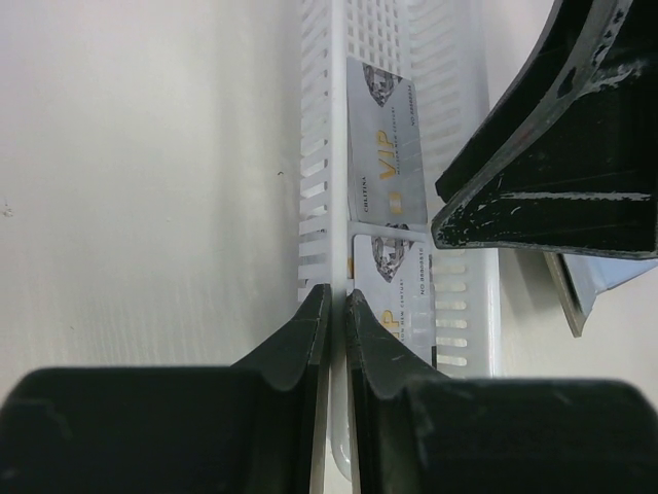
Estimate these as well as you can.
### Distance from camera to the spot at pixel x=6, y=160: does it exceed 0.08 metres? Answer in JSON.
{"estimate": true}

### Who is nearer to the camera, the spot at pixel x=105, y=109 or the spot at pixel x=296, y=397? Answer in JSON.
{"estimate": "spot at pixel x=296, y=397"}

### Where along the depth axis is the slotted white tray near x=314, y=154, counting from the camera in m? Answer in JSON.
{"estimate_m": 0.171}

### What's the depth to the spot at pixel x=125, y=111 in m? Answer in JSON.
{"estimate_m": 0.188}

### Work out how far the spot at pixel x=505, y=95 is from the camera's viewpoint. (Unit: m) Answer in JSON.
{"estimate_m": 0.178}

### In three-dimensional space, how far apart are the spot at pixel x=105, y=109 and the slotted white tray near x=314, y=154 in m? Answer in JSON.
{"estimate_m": 0.102}

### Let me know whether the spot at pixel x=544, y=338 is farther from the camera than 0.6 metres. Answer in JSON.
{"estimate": false}

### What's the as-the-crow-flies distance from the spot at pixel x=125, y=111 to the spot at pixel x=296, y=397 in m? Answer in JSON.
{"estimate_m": 0.177}

